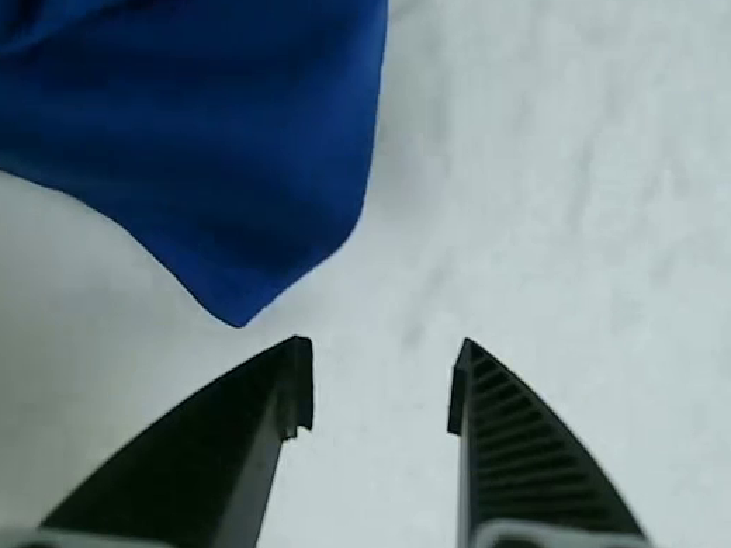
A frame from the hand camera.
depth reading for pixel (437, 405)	6.6 inches
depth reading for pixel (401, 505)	6.9 inches
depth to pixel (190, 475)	3.6 inches
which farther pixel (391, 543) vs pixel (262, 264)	pixel (391, 543)
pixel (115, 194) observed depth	5.8 inches
